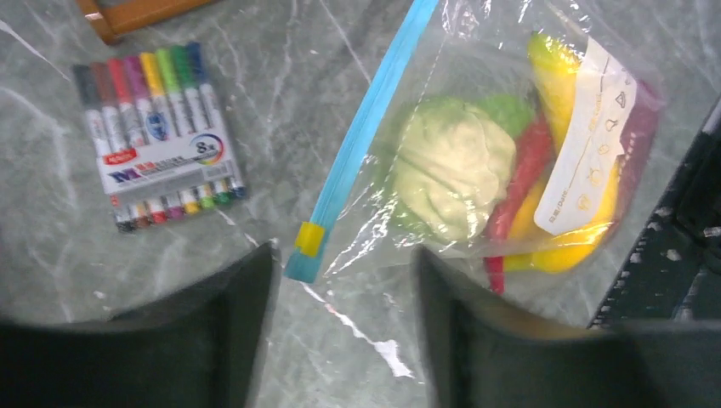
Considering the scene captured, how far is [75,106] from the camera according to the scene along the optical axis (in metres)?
0.289

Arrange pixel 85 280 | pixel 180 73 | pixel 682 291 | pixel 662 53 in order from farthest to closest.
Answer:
1. pixel 662 53
2. pixel 682 291
3. pixel 180 73
4. pixel 85 280

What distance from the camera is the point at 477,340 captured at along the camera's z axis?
0.217ft

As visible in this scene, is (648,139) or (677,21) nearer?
(648,139)

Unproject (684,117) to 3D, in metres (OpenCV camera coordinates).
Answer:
(0.346, -0.094, 0.387)

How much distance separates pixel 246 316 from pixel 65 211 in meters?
0.252

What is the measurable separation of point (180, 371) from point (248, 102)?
0.915ft

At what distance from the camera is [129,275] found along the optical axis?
269mm

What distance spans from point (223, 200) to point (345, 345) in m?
0.147

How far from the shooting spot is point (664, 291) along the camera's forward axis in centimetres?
33.4

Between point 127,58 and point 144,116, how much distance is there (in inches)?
2.05

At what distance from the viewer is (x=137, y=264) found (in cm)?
27.2

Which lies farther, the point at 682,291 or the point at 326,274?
the point at 682,291

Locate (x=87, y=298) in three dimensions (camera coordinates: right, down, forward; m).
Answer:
(-0.196, 0.067, 0.261)

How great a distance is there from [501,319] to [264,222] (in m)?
0.242

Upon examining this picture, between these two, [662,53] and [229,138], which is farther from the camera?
[662,53]

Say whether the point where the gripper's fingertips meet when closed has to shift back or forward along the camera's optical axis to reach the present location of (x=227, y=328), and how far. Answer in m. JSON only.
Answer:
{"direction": "back", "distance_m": 0.058}

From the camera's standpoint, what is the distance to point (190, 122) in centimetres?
28.9

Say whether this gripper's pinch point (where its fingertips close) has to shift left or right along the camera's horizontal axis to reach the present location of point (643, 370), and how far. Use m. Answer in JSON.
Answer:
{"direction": "right", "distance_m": 0.031}

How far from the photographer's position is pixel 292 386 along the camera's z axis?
271mm

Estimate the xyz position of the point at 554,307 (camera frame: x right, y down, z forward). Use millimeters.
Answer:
(170, 88, 317)

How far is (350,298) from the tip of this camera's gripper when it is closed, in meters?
0.153

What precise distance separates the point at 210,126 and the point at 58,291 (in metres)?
0.161

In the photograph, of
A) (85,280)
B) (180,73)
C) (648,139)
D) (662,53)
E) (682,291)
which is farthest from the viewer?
(662,53)

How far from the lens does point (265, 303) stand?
0.131 m

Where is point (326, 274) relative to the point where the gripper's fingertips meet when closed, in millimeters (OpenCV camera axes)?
(-20, 36, 137)

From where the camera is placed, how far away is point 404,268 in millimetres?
303
